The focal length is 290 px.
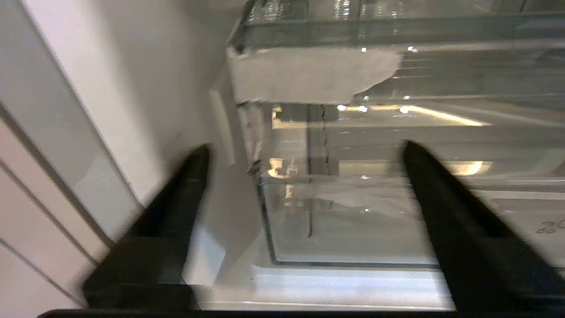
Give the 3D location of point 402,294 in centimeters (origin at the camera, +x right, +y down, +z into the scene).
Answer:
(7.2, 8.2, 17.2)

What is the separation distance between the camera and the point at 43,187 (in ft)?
0.54

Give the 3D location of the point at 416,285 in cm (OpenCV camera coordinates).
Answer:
(8.0, 7.7, 17.2)

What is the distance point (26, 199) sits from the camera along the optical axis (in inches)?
6.85

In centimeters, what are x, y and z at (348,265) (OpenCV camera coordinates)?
(3.9, 6.5, 17.4)

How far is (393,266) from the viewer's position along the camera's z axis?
0.17m

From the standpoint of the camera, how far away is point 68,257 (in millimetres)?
217

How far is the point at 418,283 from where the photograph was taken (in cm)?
17.2

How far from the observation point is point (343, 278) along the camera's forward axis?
173 millimetres

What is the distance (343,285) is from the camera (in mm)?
173

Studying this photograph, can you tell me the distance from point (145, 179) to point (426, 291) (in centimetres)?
17.1

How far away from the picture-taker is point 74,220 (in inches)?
7.13

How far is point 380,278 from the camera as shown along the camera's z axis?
172 mm
